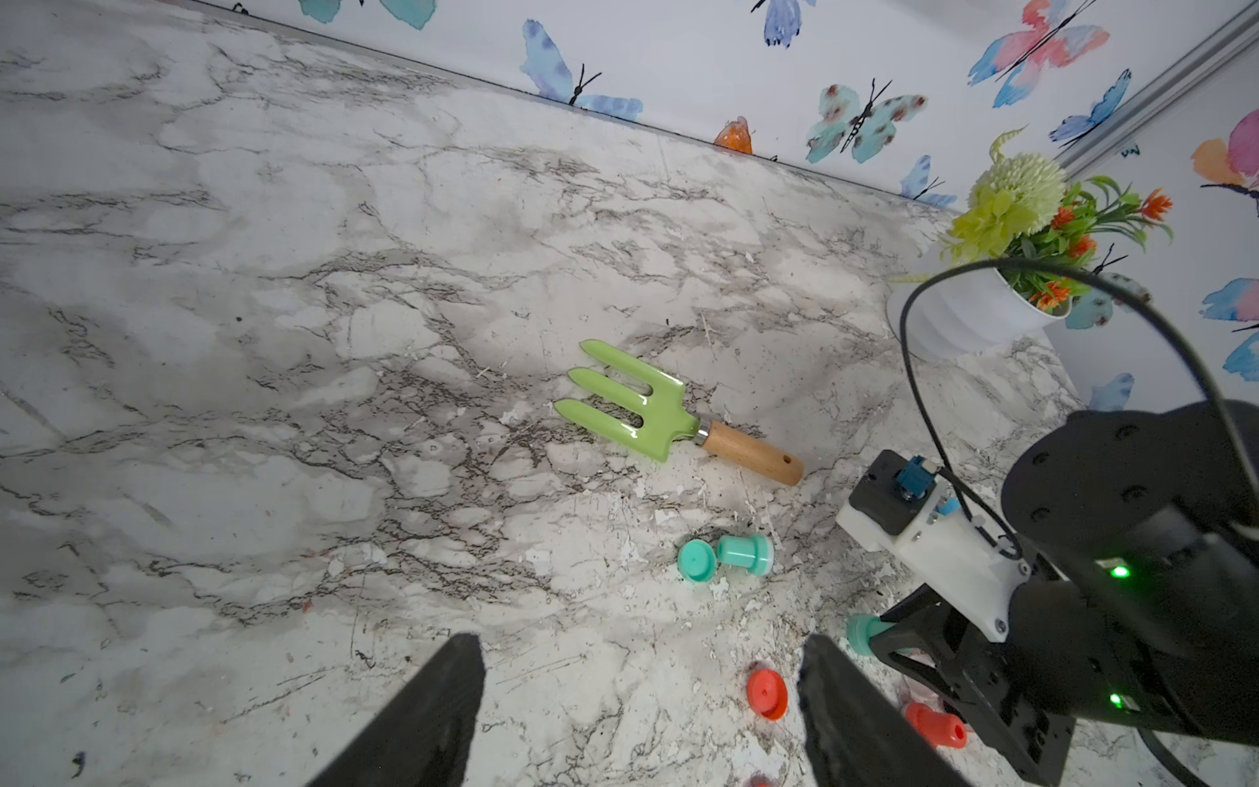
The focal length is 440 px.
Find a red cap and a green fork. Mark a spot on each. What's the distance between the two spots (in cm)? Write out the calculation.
Red cap: pixel (767, 690), depth ≈ 28.9 cm
Green fork: pixel (671, 424), depth ≈ 33.5 cm
Gap across the image ≈ 17.1 cm
Depth gap = 33.5 − 28.9 = 4.6 cm
Straight-line distance = √(gap across the image² + depth gap²) = √(17.1² + 4.6²) = 17.7 cm
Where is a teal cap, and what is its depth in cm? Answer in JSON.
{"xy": [697, 559], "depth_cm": 30.4}
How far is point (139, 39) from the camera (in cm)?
30.4
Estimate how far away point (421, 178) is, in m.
0.345
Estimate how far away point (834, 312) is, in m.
0.471
